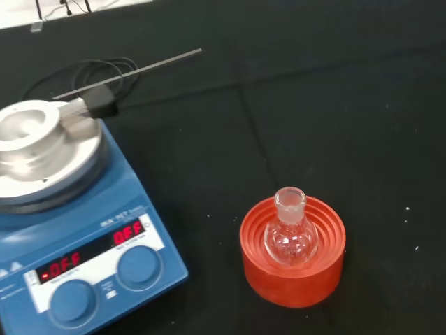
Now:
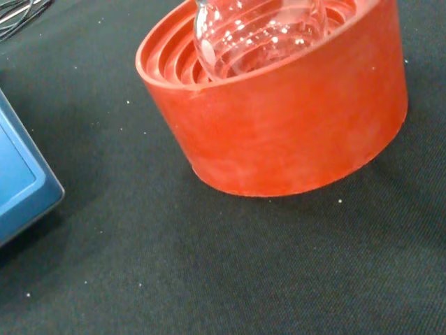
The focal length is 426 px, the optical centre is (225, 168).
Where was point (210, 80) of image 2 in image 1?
[264, 247]
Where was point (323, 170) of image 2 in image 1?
[303, 303]
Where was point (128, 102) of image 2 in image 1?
[208, 216]
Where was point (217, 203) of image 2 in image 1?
[257, 300]
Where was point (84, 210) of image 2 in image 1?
[193, 283]
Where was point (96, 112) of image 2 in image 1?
[190, 216]
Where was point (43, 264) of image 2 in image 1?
[177, 308]
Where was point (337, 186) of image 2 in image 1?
[306, 309]
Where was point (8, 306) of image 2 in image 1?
[163, 326]
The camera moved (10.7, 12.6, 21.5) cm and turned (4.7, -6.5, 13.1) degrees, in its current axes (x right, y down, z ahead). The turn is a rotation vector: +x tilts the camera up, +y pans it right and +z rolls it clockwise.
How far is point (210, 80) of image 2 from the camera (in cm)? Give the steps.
Same point in image 1: (264, 247)
Lens distortion: small
With the camera's turn undone = (264, 247) rotated by (-4.7, 6.5, -13.1) degrees = (336, 268)
Parallax in y = 268 - 80 = 188 px
Pixels from centre = 268 - 168 = 100 px
Depth = (focal length * move down - pixels from centre * move ahead) / parallax = (426 * 12.6 - 100 * 21.5) / 188 = (5367.6 - 2150) / 188 = 3217.6 / 188 = 17.1 cm
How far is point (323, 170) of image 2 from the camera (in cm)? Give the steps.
Same point in image 1: (303, 303)
Lens distortion: small
With the camera's turn undone = (303, 303) rotated by (-4.7, 6.5, -13.1) degrees = (392, 319)
Parallax in y = 319 - 170 = 149 px
Pixels from centre = 319 - 168 = 151 px
Depth = (focal length * move down - pixels from centre * move ahead) / parallax = (426 * 12.6 - 151 * 21.5) / 149 = (5367.6 - 3246.5) / 149 = 2121.1 / 149 = 14.2 cm
